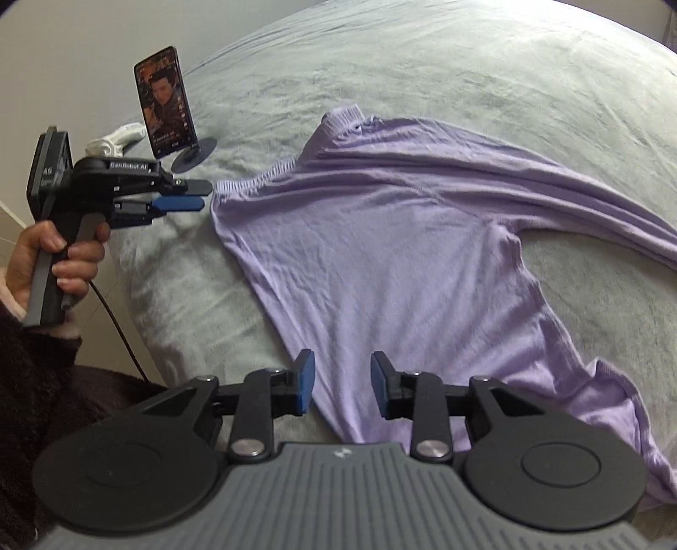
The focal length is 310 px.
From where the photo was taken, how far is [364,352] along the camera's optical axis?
0.215 metres

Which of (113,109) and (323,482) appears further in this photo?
(113,109)

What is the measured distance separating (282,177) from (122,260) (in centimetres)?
24.9

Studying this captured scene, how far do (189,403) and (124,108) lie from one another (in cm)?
156.5

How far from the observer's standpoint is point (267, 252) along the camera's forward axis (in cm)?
28.4

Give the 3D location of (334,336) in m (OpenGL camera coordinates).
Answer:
(-0.004, -0.040, -0.226)

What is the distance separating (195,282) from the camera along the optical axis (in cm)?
28.9

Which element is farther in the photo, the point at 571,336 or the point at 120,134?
the point at 120,134

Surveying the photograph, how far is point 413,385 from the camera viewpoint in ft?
0.310

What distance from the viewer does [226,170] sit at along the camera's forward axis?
1.247 feet

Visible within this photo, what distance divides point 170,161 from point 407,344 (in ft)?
1.604

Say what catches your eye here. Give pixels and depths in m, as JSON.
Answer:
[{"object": "bed", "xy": [466, 64], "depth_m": 0.391}, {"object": "phone", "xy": [164, 101], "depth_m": 0.350}]

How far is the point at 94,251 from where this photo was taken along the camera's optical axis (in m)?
0.223

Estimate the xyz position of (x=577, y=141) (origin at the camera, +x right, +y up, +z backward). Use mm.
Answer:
(277, 164, -262)

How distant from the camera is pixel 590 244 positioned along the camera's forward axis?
0.204 meters

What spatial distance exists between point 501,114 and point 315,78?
32.2 centimetres

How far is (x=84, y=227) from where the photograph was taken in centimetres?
21.8

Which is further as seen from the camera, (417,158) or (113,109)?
(113,109)
